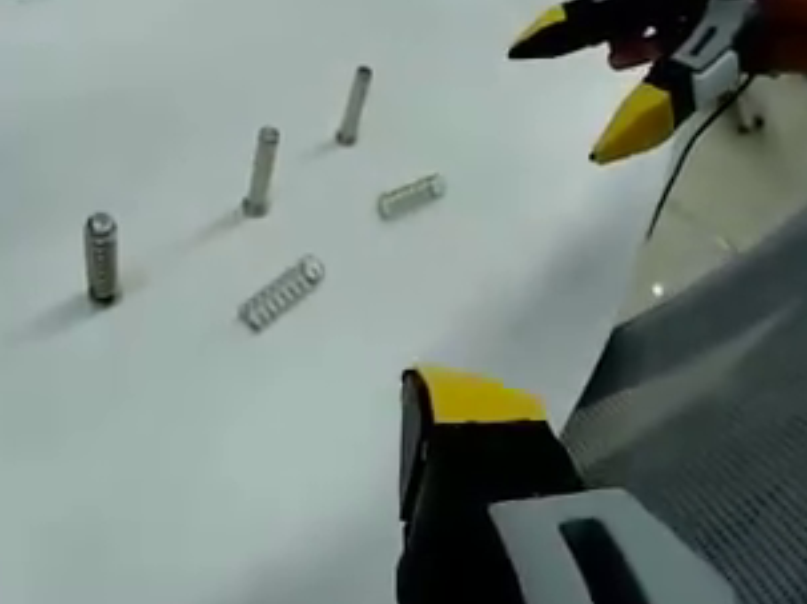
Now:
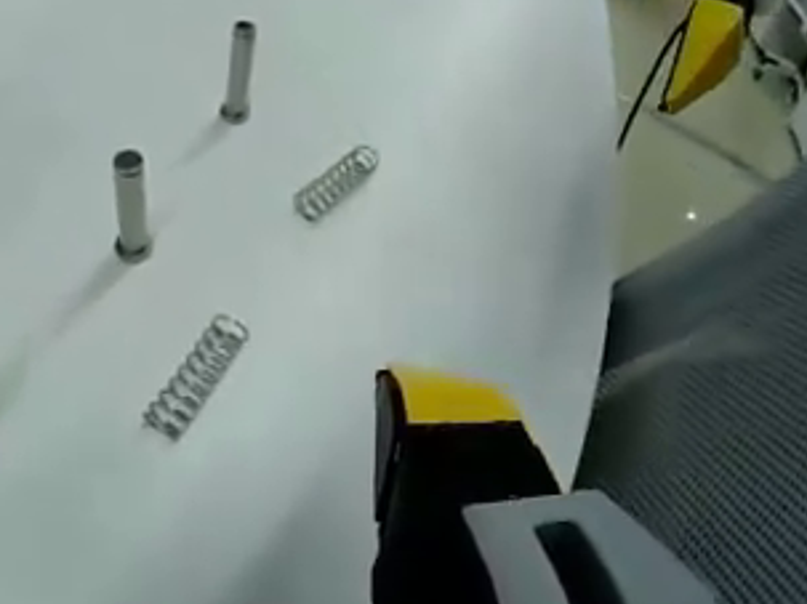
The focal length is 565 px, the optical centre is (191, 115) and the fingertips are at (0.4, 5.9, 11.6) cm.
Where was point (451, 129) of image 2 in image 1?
[508, 180]
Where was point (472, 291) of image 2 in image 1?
[495, 293]
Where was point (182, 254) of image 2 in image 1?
[287, 220]
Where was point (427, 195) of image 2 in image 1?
[477, 221]
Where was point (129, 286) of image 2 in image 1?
[244, 231]
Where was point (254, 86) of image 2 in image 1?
[363, 119]
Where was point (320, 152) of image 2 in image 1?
[404, 172]
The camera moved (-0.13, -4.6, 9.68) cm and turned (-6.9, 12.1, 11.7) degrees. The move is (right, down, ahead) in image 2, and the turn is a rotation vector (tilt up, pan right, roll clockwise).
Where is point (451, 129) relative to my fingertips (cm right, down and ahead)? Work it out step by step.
Same point in image 1: (508, 180)
Lens distortion: too large to triangulate
Depth by eye ≈ 31.4 cm
Right of the camera ≈ 15.6 cm
Down from the camera ≈ 0.8 cm
Offset = (right, down, depth) − fingertips = (15.6, 0.8, 31.4) − (0.4, 5.9, 11.6) = (15.2, -5.1, 19.8) cm
Between the fingers? no
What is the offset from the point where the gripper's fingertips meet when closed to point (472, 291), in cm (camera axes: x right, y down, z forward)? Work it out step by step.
Same point in image 1: (495, 293)
Lens distortion: large, but it mostly cancels out here
With the camera's turn undone = (495, 293) rotated by (6.9, -12.1, -11.7) degrees = (370, 163)
Shift in y = 163 − 291 = -128 px
Pixels from centre = 163 − 115 = 48 px
Depth = (focal length × move down − pixels from centre × move ahead) ÷ shift = (565 × (-4.6) − 48 × 9.68) ÷ (-128) = (-2599 − 464.64) ÷ (-128) = -3063.64 ÷ (-128) = 23.9 cm
Right of the camera ≈ 13.6 cm
Down from the camera ≈ 8.5 cm
Offset = (right, down, depth) − fingertips = (13.6, 8.5, 23.9) − (0.4, 5.9, 11.6) = (13.2, 2.6, 12.3) cm
Between the fingers? no
